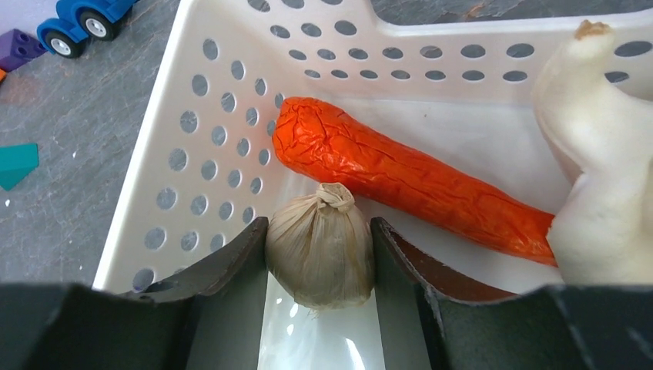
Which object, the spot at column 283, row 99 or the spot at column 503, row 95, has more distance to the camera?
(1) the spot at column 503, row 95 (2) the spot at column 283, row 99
2
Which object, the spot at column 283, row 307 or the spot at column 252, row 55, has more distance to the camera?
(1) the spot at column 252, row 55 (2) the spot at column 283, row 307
2
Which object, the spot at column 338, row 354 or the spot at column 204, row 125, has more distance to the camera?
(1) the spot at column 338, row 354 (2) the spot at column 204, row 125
1
